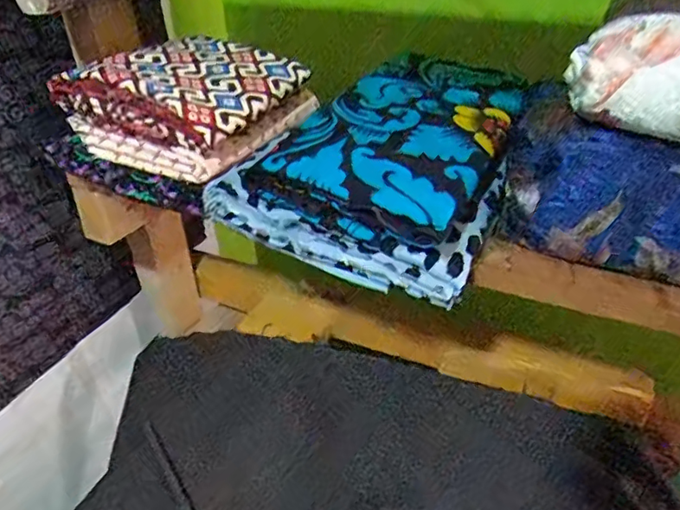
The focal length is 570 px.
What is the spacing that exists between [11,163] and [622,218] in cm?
54.6

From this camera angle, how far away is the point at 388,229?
0.380 meters

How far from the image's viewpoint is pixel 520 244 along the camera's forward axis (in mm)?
419

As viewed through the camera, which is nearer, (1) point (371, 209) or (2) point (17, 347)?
(1) point (371, 209)

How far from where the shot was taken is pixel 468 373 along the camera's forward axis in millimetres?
644

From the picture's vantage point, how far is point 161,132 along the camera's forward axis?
0.449 m

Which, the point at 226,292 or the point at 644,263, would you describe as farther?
the point at 226,292

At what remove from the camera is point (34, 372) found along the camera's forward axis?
65.3cm

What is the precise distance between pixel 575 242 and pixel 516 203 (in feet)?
0.154

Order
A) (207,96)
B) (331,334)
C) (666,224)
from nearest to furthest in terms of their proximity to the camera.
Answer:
1. (666,224)
2. (207,96)
3. (331,334)

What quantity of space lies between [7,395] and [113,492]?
208 mm

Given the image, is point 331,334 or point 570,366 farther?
point 331,334

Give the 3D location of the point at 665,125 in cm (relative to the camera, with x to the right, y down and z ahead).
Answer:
(19.6, -7.8, 34.5)

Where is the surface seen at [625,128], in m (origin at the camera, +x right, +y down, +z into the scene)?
(0.183, -0.081, 0.367)

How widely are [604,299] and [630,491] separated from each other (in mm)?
197

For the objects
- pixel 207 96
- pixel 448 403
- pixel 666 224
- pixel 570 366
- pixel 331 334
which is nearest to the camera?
pixel 666 224

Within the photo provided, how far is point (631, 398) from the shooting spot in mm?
577

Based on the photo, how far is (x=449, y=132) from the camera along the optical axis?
43.6 centimetres

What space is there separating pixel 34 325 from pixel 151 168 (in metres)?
0.287

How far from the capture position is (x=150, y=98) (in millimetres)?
442

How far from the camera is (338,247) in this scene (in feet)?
1.317

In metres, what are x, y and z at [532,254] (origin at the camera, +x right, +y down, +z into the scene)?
(0.136, 0.000, 0.407)

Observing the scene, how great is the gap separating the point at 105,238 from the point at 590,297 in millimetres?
439
